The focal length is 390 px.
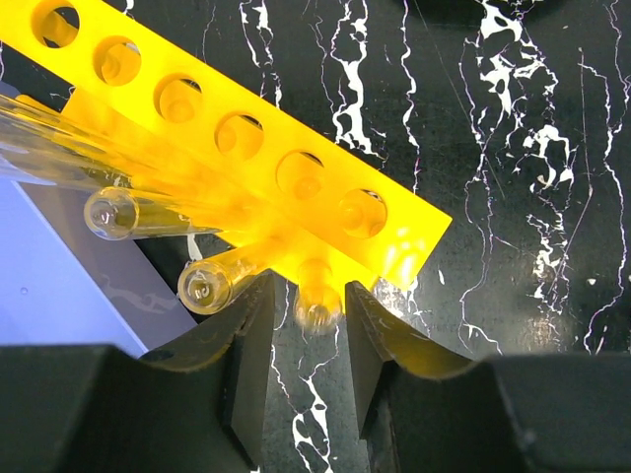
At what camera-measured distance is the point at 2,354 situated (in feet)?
0.112

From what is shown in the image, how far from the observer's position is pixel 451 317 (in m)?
0.259

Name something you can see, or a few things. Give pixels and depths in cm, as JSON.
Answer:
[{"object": "yellow rack", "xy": [247, 138], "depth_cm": 24.1}]

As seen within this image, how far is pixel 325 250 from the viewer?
0.236m

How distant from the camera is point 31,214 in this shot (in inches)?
10.11

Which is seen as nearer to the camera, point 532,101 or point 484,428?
point 484,428

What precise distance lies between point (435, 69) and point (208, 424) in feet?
0.853

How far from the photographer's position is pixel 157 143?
0.781 feet

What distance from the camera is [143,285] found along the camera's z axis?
0.751ft

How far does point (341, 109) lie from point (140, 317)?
0.582 feet

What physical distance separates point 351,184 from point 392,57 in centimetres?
13.6

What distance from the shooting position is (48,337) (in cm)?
25.9

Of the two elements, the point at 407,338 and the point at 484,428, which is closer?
the point at 484,428

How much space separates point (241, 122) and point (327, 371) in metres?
0.174

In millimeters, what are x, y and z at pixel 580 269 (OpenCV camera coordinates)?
(178, 20, 257)

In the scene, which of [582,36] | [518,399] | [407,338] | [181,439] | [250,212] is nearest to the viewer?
[518,399]

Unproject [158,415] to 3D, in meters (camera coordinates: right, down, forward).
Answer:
(-0.020, 0.022, 0.048)

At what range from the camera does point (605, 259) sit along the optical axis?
0.257 m
